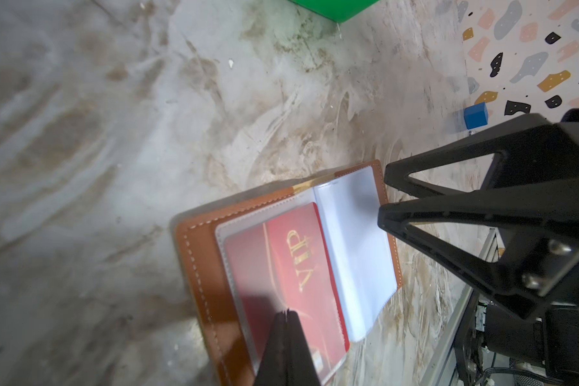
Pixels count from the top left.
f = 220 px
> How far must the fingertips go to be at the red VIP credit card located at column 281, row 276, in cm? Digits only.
1.9
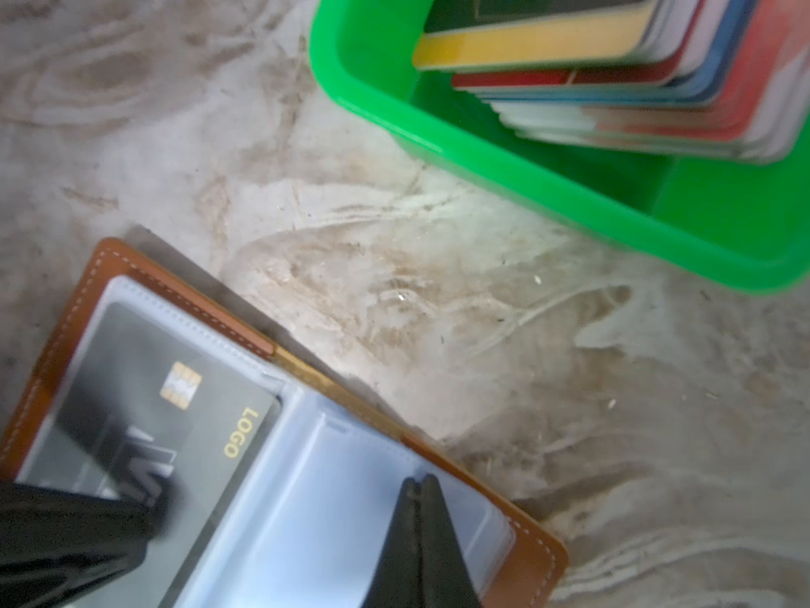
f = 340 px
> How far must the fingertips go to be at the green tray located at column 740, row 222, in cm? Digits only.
9.5
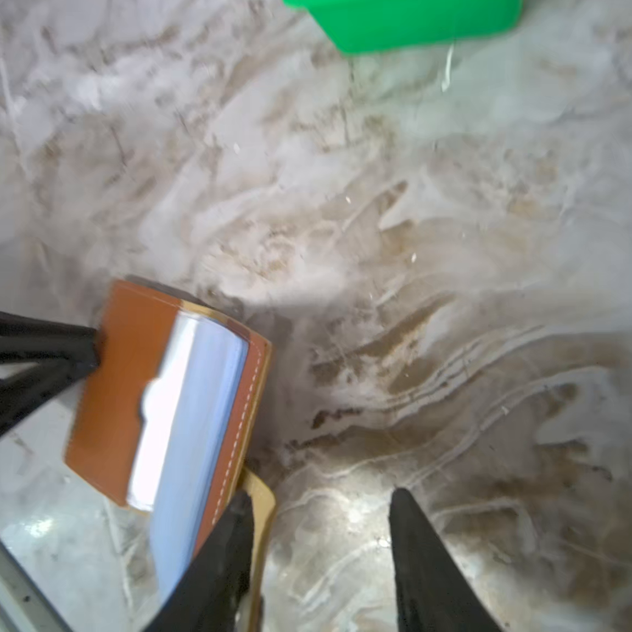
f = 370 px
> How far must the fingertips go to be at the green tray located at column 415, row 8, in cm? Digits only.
16.2
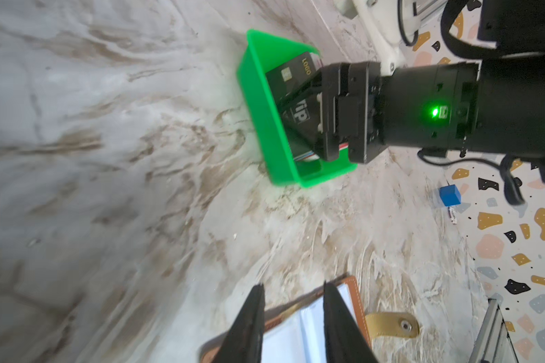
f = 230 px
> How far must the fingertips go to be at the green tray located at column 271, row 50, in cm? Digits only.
19.3
